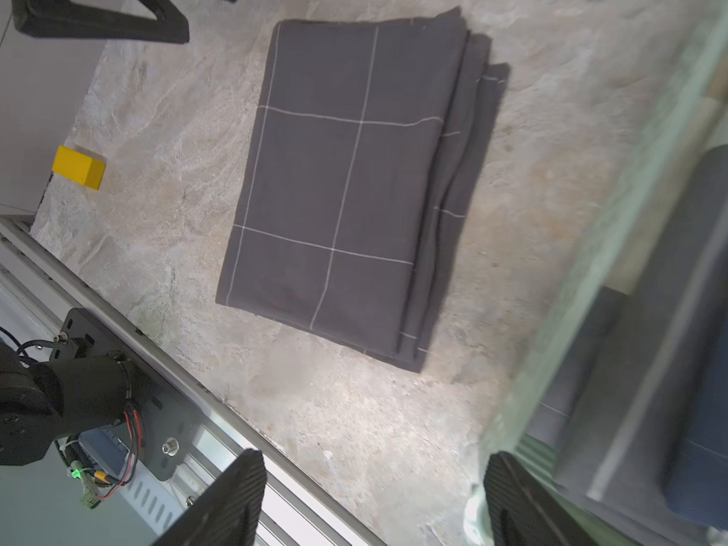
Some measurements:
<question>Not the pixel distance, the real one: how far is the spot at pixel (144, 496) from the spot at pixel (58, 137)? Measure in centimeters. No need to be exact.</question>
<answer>42</answer>
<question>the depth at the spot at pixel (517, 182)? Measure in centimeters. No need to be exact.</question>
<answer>22</answer>
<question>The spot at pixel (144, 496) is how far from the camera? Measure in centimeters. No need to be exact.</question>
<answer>30</answer>
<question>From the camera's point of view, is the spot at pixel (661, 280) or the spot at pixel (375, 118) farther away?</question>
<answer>spot at pixel (375, 118)</answer>
